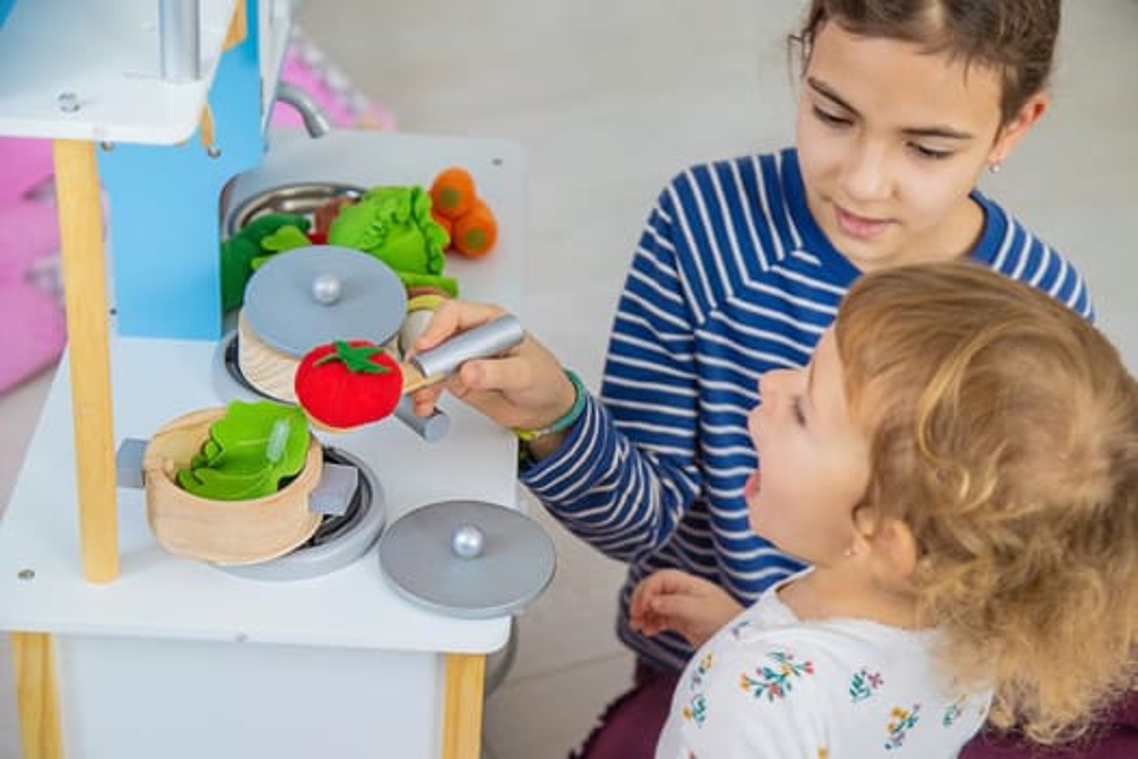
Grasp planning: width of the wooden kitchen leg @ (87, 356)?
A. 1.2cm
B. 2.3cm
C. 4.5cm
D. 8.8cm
B. 2.3cm
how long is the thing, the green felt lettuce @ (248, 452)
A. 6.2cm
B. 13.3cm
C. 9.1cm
C. 9.1cm
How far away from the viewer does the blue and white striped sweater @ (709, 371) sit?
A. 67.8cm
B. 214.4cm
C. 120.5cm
B. 214.4cm
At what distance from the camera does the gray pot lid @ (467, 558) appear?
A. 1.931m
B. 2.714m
A. 1.931m
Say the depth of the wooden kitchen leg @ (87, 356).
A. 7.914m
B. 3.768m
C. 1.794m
C. 1.794m
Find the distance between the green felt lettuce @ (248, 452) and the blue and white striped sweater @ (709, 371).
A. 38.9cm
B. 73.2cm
A. 38.9cm
